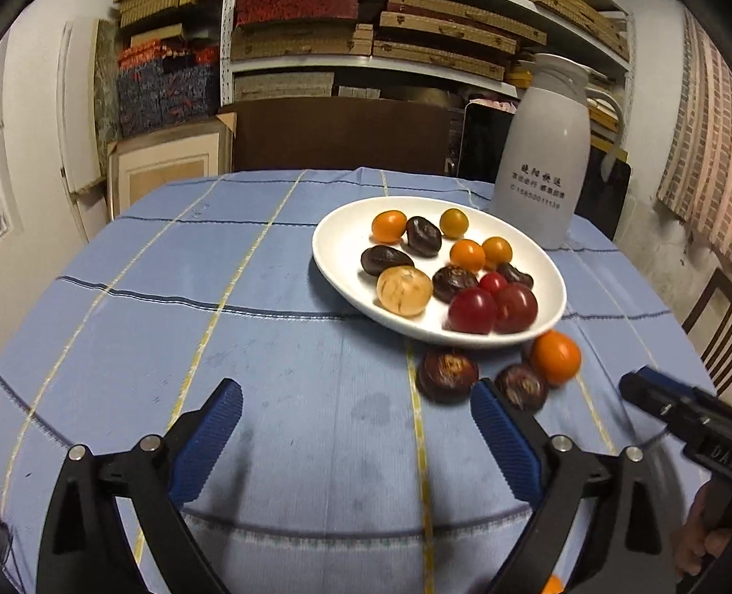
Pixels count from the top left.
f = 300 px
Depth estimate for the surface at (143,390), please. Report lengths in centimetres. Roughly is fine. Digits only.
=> 16
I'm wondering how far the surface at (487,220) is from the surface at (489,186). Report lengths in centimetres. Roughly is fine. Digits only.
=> 28
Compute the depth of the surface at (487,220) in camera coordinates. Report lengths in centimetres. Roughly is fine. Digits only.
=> 36
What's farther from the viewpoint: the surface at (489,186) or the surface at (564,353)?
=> surface at (489,186)
